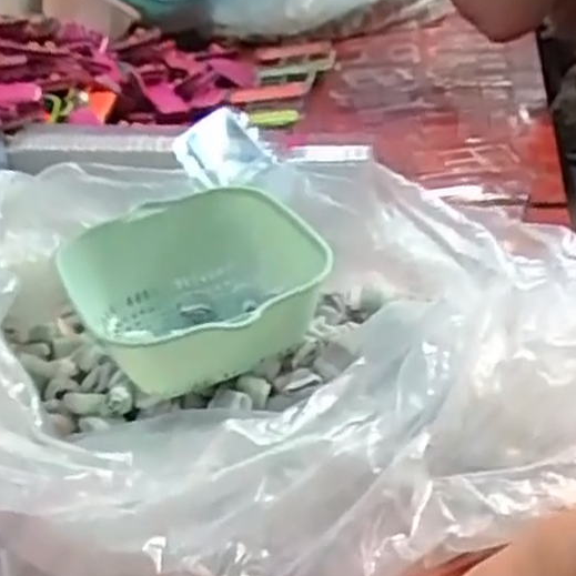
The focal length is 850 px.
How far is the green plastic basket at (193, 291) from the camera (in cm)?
57.9
